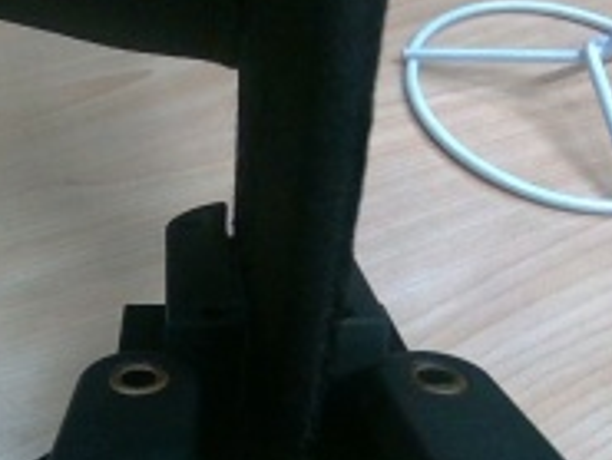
**Question:** Depth reading at point (484, 395)? Measure in millimetres. Roughly is fine. Just the number.
**Answer:** 76

**Question:** In this picture, how far from the camera is point (474, 153)? Measure in millimetres. Roughly is fine. Just the number.
**Answer:** 318

**Question:** Between point (286, 230) and point (190, 64), what's closest to the camera?
**Answer:** point (286, 230)

**Question:** point (143, 448) vs point (8, 183), which is further away
**Answer:** point (8, 183)

**Question:** Checking: how far is point (183, 339) from my camera right now? Measure in millimetres. Roughly is fine. Just the number.
**Answer:** 81

**Question:** How far would I have to move to get from point (143, 448) to point (474, 153) in a straight line? Measure in millimetres. Roughly is fine. Just the number.
**Answer:** 273

